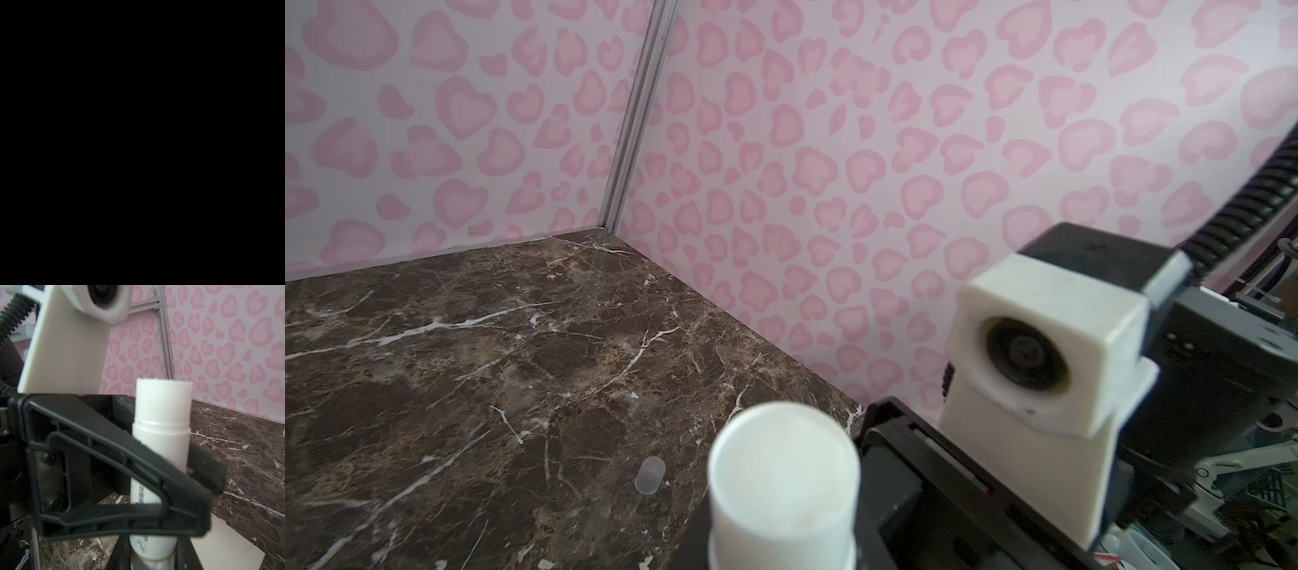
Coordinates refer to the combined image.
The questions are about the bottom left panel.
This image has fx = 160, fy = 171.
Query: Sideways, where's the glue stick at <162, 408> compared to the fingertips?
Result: 0.5 centimeters right
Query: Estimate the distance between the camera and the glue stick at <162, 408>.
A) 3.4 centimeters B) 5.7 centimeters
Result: B
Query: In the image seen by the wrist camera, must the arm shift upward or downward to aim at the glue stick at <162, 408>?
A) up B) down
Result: A
